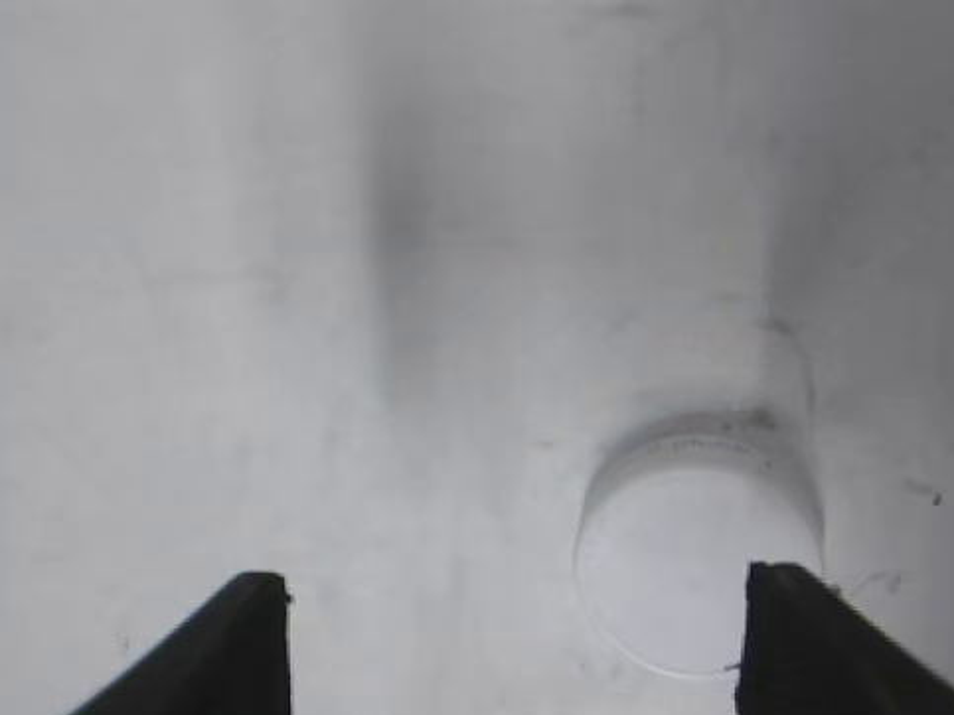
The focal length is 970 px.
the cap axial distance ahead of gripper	3.1cm
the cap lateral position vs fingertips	right: 2.9cm
